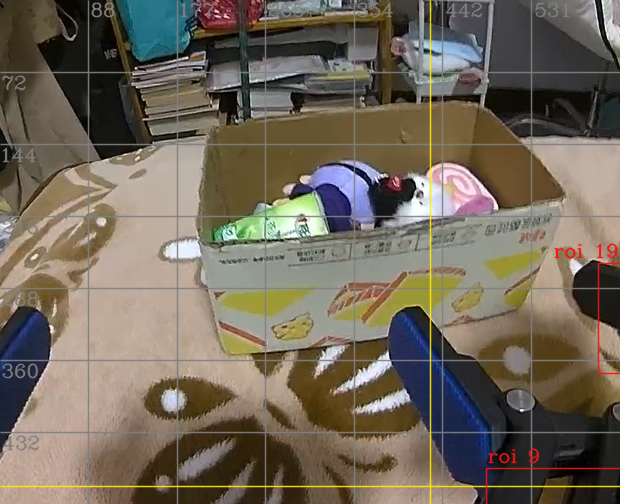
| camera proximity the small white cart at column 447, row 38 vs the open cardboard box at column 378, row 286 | the open cardboard box |
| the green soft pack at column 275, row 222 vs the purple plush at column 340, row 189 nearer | the green soft pack |
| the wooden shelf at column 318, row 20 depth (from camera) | 929 mm |
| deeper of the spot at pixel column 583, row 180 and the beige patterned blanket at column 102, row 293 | the spot at pixel column 583, row 180 |
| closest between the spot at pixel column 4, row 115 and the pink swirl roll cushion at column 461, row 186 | the pink swirl roll cushion at column 461, row 186 |
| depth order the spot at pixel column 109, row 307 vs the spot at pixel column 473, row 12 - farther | the spot at pixel column 473, row 12 |
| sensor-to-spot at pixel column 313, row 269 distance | 246 mm |
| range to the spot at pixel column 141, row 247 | 390 mm |
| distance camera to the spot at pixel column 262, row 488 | 240 mm |
